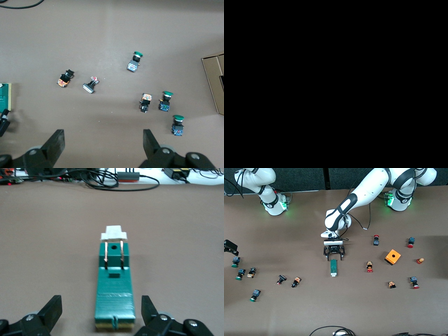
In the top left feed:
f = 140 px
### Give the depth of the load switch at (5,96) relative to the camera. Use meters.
0.551 m.

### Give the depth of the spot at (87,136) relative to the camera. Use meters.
0.579 m.

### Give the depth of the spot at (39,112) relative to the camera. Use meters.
0.582 m.

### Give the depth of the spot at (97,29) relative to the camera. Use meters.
0.563 m.

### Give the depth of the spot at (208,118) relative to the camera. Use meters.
0.563 m.

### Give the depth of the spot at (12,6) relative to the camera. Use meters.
0.569 m.

